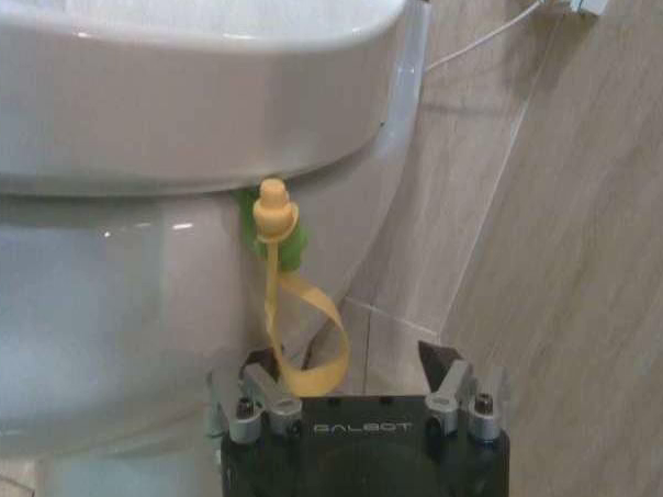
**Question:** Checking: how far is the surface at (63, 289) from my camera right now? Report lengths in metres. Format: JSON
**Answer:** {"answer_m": 0.131}

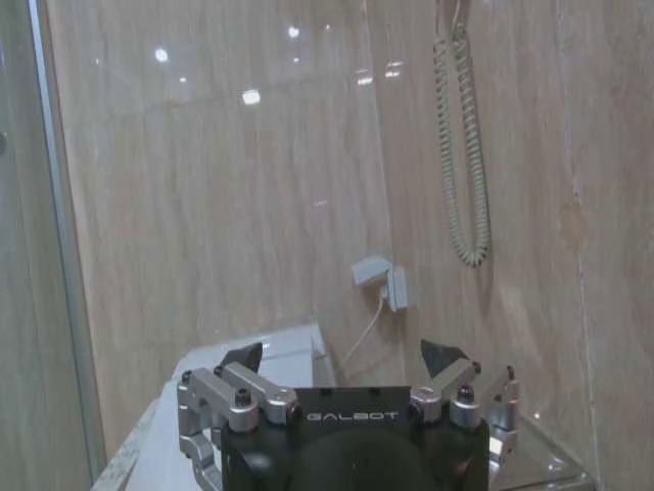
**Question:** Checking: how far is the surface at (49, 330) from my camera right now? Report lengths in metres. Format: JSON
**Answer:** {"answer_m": 0.976}

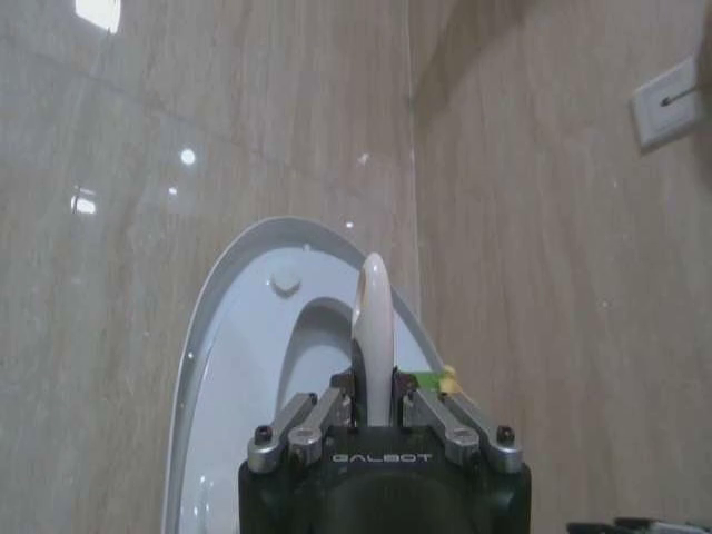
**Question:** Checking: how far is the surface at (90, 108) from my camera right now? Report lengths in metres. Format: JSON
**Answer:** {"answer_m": 0.598}

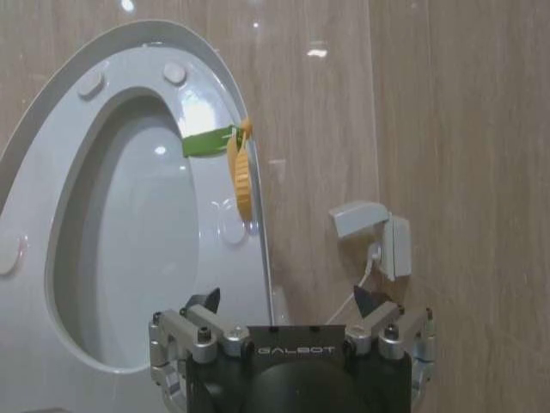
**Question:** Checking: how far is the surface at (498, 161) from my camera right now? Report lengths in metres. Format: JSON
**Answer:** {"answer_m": 0.337}

